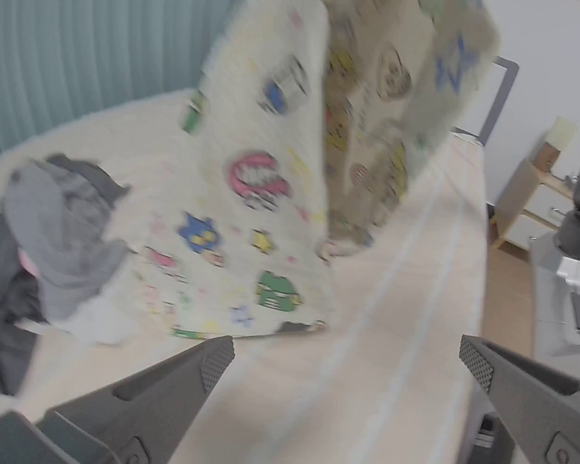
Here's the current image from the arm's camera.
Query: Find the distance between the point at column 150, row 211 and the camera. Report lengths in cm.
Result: The camera is 42.8 cm from the point at column 150, row 211.
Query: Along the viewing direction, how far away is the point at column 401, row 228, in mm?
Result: The camera is 428 mm from the point at column 401, row 228.
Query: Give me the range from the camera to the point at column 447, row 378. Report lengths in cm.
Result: It's roughly 22.9 cm from the lens.
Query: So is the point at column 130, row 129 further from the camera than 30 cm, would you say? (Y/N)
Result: Y
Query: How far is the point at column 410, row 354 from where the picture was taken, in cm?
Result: Depth: 25.6 cm.
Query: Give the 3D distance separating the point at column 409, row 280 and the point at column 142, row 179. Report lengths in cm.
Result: Around 56.4 cm.
